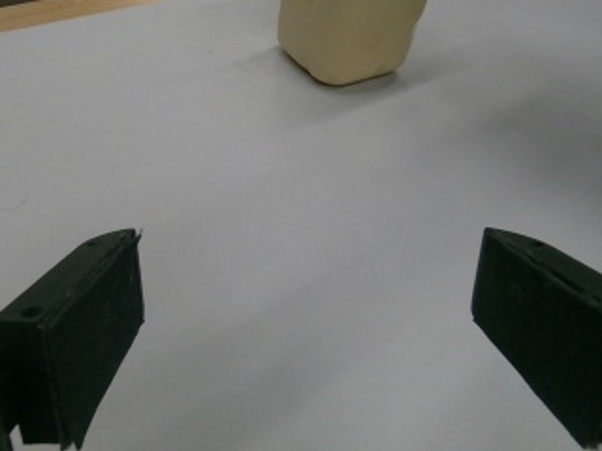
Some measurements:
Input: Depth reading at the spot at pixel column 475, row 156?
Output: 269 mm
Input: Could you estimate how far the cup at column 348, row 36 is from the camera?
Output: 265 mm
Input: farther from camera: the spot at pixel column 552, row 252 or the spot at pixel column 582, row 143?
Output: The spot at pixel column 582, row 143
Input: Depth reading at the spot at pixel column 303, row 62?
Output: 296 mm
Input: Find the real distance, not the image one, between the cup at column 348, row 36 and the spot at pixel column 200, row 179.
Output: 135 mm
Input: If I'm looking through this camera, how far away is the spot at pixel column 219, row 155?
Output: 240 mm
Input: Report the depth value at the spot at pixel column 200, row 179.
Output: 226 mm
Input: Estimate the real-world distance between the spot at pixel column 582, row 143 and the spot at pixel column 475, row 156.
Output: 84 mm
